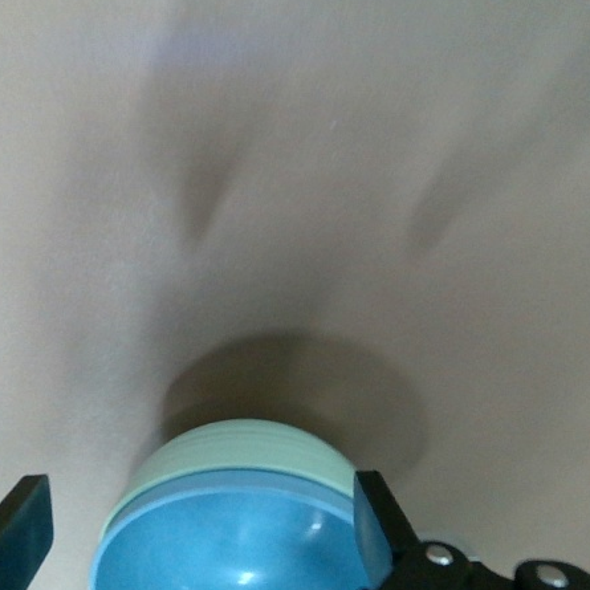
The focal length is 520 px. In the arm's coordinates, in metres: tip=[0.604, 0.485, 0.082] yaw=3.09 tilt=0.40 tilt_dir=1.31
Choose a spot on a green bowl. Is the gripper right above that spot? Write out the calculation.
Green bowl: at (243, 456)
Going straight down, the gripper lands at: (230, 331)
Offset right in the image: about 0.010 m
Offset up in the image: about -0.023 m
Image right, in the arm's axes = (cos(yaw), sin(yaw)) = (cos(3.09), sin(3.09)) = (-0.999, 0.052)
Image up, in the arm's axes = (-sin(yaw), cos(yaw)) = (-0.052, -0.999)
Move = offset right * image right + offset up * image up = 0.010 * (-0.999, 0.052) + (-0.023) * (-0.052, -0.999) = (-0.009, 0.023) m
Goal = tip + move = (0.604, 0.485) + (-0.009, 0.023) = (0.595, 0.508) m
Distance to move = sqrt((-0.009)^2 + 0.023^2) = 0.025 m
Lined up (within 0.02 m)? 0.025 >= 0.02, so no
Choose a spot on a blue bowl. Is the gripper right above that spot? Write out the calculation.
Blue bowl: at (236, 556)
Going straight down, the gripper lands at: (230, 331)
Offset right in the image: about 0.005 m
Offset up in the image: about -0.117 m
Image right, in the arm's axes = (cos(yaw), sin(yaw)) = (cos(3.09), sin(3.09)) = (-0.999, 0.052)
Image up, in the arm's axes = (-sin(yaw), cos(yaw)) = (-0.052, -0.999)
Move = offset right * image right + offset up * image up = 0.005 * (-0.999, 0.052) + (-0.117) * (-0.052, -0.999) = (0.001, 0.117) m
Goal = tip + move = (0.604, 0.485) + (0.001, 0.117) = (0.605, 0.602) m
Distance to move = sqrt(0.001^2 + 0.117^2) = 0.117 m
Lined up (within 0.02 m)? 0.117 >= 0.02, so no
